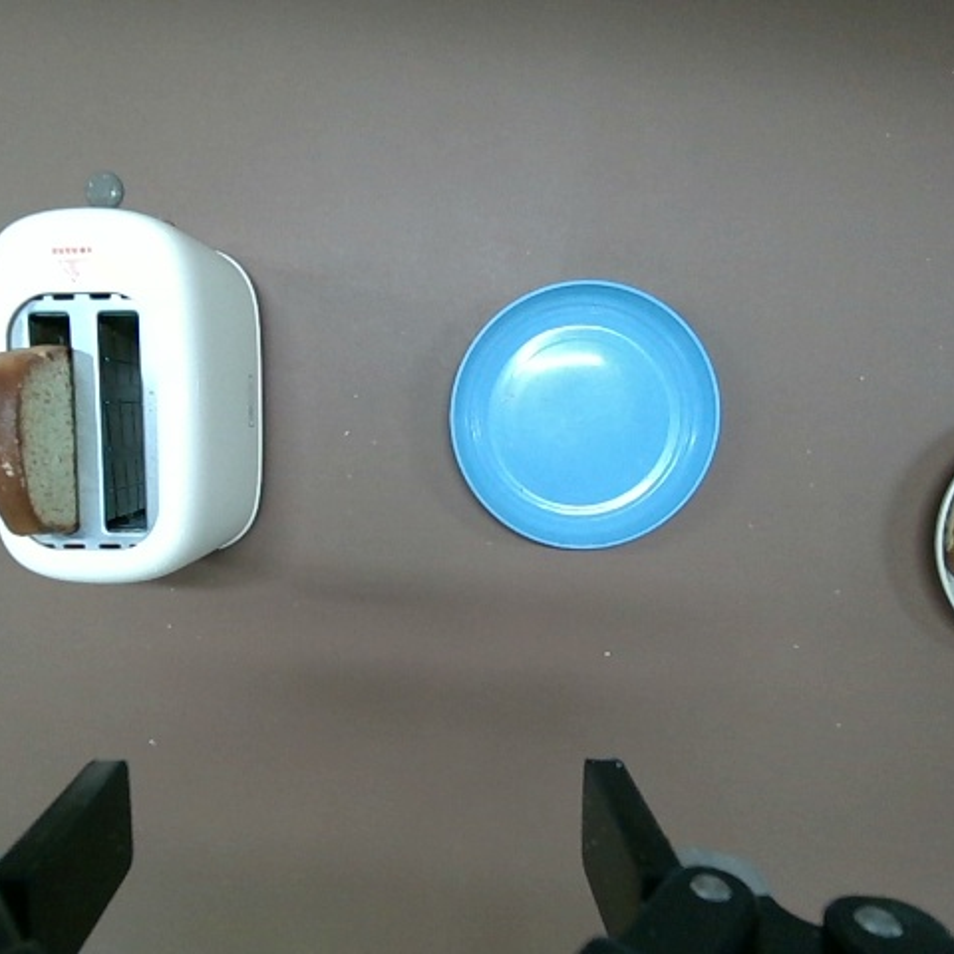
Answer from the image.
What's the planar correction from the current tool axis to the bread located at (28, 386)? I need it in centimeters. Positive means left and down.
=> +19.0, -9.3
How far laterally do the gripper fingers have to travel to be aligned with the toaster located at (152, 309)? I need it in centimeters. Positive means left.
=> +13.7
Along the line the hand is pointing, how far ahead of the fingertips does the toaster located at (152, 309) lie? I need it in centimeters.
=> 29.0
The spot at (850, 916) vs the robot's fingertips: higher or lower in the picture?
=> lower
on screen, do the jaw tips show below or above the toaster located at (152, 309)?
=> below
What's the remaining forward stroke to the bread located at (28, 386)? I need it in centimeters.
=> 24.8
